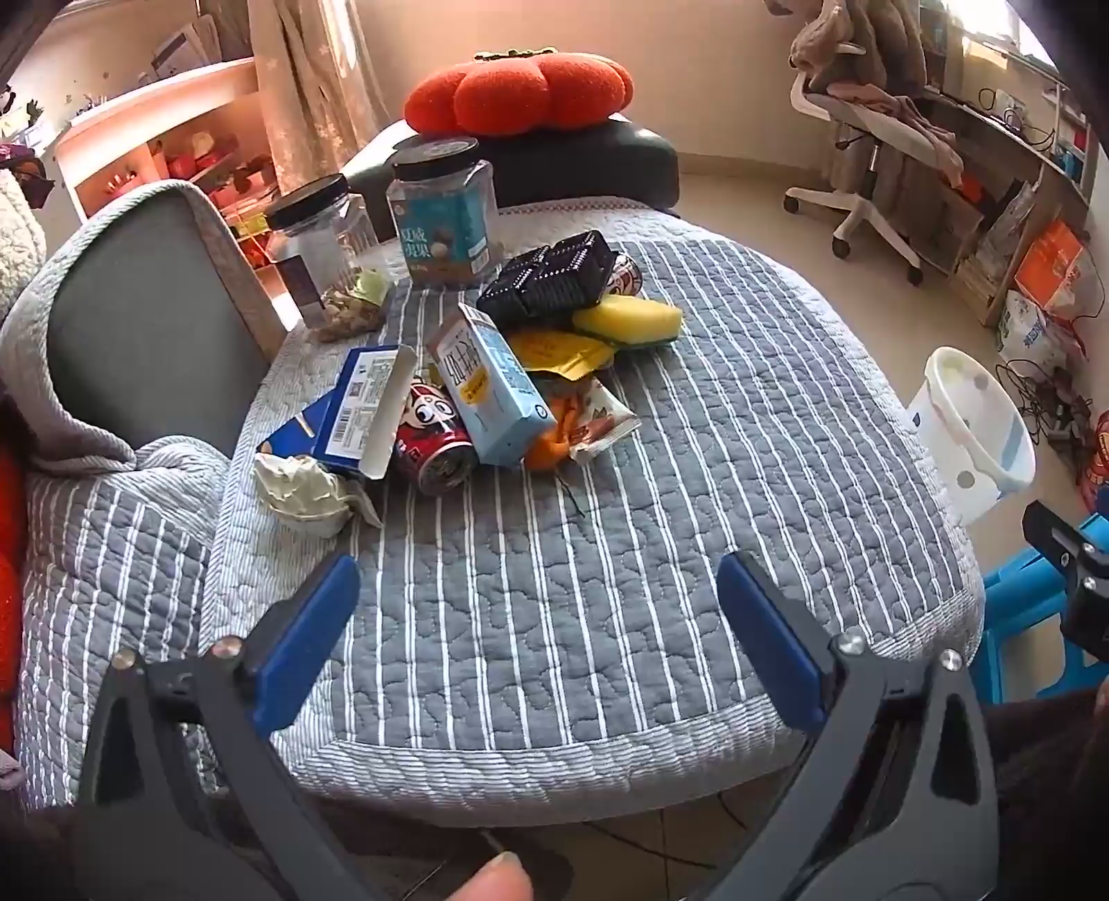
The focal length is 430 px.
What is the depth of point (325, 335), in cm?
41.9
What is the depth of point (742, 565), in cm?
9.7
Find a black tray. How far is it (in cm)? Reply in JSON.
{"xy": [551, 277], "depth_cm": 32.2}
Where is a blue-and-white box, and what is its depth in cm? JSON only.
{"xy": [360, 409], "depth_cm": 27.5}
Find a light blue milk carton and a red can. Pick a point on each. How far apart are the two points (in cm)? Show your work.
Light blue milk carton: pixel (492, 395), depth ~ 27.6 cm
Red can: pixel (433, 443), depth ~ 27.0 cm
Gap across the image ~ 4.9 cm
Depth gap = 27.6 - 27.0 = 0.6 cm
Straight-line distance = sqrt(gap across the image**2 + depth gap**2) = sqrt(4.9**2 + 0.6**2) = 4.9 cm
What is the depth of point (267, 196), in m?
0.97
